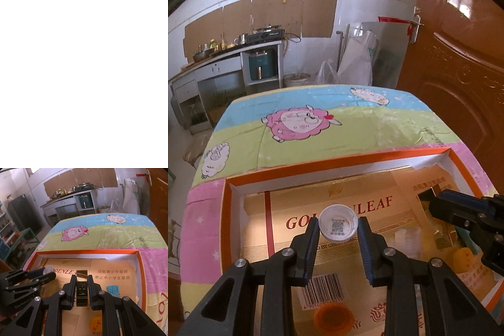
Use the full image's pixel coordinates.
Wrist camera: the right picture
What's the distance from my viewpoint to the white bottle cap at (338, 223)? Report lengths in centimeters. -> 11.7 centimeters
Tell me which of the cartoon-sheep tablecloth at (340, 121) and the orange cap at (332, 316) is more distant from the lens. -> The cartoon-sheep tablecloth
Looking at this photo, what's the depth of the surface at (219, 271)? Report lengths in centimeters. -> 9.5 centimeters
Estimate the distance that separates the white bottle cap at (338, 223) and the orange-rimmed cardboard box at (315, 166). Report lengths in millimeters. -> 62 millimeters
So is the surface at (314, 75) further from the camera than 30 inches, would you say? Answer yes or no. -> Yes
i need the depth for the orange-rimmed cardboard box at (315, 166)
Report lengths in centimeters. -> 15.3 centimeters
